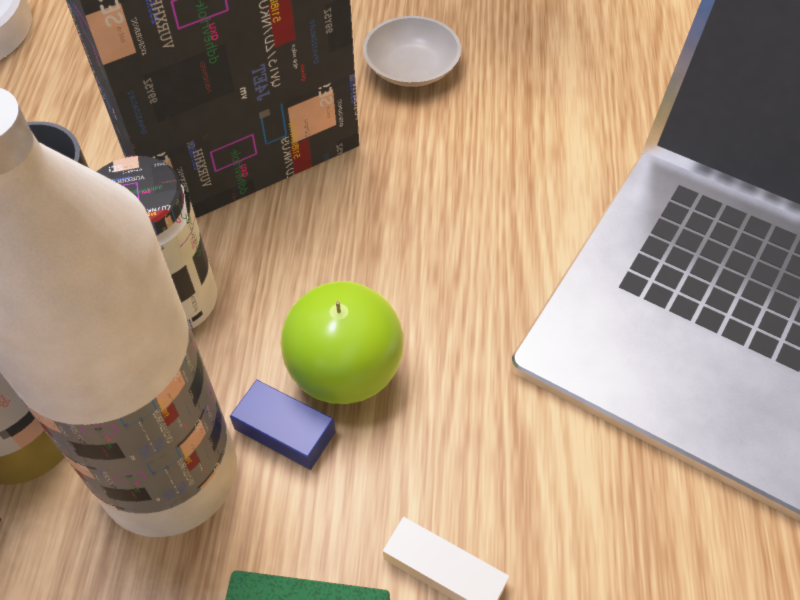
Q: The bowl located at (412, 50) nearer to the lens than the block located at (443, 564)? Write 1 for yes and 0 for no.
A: 0
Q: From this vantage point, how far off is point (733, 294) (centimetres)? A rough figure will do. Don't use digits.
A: Sixty-four centimetres.
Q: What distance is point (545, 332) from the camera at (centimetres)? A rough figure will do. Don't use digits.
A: Sixty-two centimetres.
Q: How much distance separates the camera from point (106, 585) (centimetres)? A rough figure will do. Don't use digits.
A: Fifty-four centimetres.
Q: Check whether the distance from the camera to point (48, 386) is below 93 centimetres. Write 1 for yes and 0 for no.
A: 1
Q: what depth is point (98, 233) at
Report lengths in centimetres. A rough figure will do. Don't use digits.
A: Thirty-six centimetres.
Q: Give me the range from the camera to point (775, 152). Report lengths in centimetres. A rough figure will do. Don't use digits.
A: Sixty-six centimetres.
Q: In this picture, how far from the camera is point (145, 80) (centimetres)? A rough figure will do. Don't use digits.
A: Fifty-seven centimetres.
